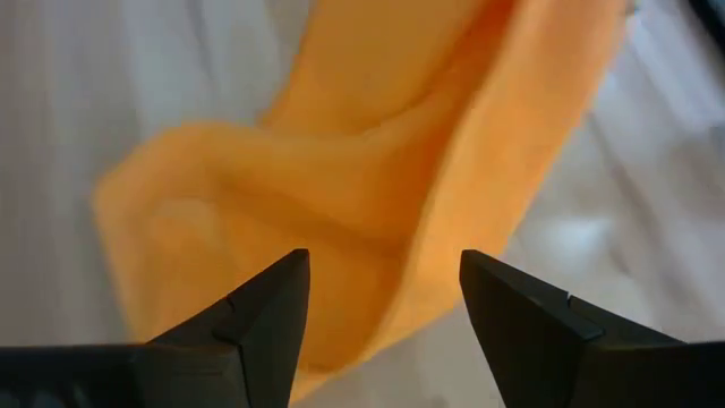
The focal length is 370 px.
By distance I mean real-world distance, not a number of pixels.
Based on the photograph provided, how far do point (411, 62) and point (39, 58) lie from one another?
21.6cm

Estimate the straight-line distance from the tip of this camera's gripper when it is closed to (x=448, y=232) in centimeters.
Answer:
8.6

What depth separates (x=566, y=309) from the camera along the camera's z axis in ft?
0.23

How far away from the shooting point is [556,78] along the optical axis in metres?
0.19

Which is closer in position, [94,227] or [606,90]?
[94,227]

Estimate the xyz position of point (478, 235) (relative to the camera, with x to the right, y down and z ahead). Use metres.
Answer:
(0.064, 0.018, 0.201)

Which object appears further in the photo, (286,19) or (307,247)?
(286,19)

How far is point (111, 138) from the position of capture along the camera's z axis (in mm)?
207

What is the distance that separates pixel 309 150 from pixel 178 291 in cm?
10.2

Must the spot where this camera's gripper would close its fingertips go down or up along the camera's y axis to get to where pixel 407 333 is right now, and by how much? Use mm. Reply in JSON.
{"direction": "down", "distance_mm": 52}

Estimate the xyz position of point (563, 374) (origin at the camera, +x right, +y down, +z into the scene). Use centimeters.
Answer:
(3.5, 3.0, 6.4)

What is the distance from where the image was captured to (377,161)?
0.681 feet

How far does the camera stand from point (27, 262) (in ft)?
0.58

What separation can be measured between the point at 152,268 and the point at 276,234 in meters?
0.07

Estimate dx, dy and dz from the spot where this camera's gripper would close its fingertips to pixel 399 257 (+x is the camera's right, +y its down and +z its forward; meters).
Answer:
(0.011, 0.012, 0.098)

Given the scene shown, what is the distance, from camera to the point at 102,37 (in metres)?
0.23

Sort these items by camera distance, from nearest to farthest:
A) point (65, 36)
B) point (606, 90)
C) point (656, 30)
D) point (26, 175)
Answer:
point (26, 175), point (65, 36), point (606, 90), point (656, 30)

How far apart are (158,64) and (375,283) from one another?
0.626 feet

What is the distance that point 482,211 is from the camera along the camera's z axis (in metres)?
0.20

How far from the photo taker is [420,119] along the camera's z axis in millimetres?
207

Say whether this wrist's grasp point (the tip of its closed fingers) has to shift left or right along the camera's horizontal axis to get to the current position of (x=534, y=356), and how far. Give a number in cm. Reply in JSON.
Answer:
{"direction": "right", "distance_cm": 2.4}

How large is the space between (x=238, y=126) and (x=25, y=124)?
0.361 ft

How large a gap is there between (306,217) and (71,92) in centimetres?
15.3

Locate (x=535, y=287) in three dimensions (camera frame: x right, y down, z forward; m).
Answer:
(0.038, 0.018, 0.080)

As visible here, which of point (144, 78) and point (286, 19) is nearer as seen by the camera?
point (144, 78)

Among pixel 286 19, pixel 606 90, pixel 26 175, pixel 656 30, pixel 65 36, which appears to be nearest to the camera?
pixel 26 175

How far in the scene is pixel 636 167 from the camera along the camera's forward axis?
0.32m
